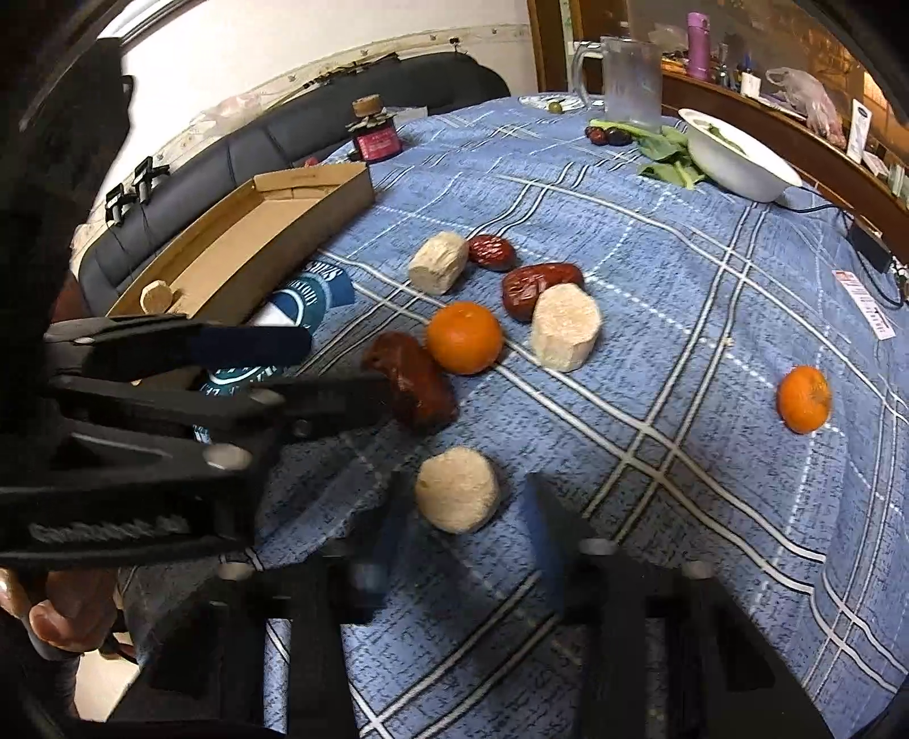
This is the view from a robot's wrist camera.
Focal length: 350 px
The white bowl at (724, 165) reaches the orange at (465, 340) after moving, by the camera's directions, 246 mm left, 192 mm down and 63 mm back.
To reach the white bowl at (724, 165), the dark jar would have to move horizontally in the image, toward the right.
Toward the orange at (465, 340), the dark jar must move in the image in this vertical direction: down.
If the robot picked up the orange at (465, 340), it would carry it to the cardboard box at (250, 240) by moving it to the left in the frame.
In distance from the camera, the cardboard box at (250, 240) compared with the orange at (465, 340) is farther.
